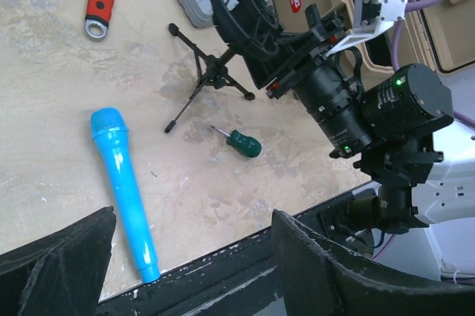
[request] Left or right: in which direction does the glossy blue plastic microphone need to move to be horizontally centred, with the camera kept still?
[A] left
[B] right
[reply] [B] right
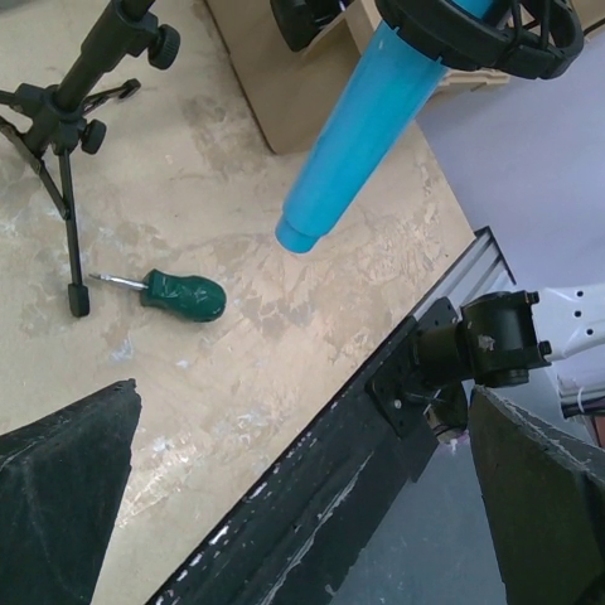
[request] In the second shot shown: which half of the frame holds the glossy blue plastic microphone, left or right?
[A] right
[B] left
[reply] [A] right
